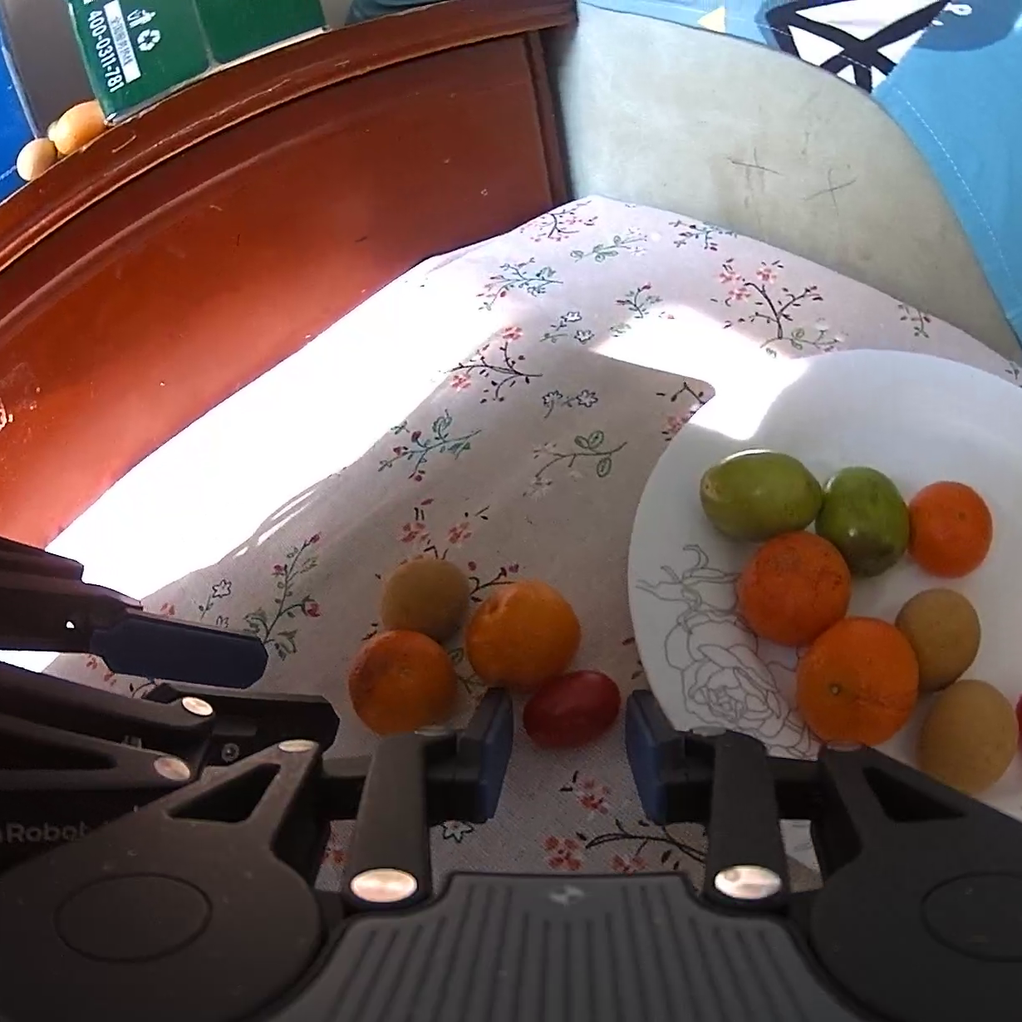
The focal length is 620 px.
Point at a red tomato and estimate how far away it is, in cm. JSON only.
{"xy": [571, 710], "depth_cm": 16.0}
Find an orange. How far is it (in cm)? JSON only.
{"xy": [792, 587], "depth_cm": 15.3}
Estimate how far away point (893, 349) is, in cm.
23.5
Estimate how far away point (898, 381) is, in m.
0.212
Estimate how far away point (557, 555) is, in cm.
20.7
